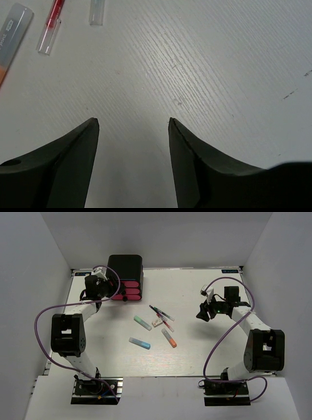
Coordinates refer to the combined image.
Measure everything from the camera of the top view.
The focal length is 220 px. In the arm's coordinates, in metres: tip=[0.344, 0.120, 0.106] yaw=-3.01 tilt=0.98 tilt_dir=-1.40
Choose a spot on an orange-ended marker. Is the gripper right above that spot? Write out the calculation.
Orange-ended marker: pixel (0, 53)
Spot straight below the gripper: (142, 122)
Error right in the image ≈ -0.158 m
Error up in the image ≈ 0.075 m
Image right, in the arm's axes = (cos(yaw), sin(yaw)) = (cos(-3.01), sin(-3.01)) = (-0.991, -0.131)
Image up, in the arm's axes = (-sin(yaw), cos(yaw)) = (0.131, -0.991)
Move = error right × image right + error up × image up = -0.158 × (-0.991, -0.131) + 0.075 × (0.131, -0.991) = (0.166, -0.054) m
New position = tip + move = (0.344, 0.120) + (0.166, -0.054) = (0.510, 0.066) m
Distance to move = √(0.166² + (-0.054)²) = 0.175 m
Lined up (within 0.02 m)? 0.175 ≥ 0.02, so no
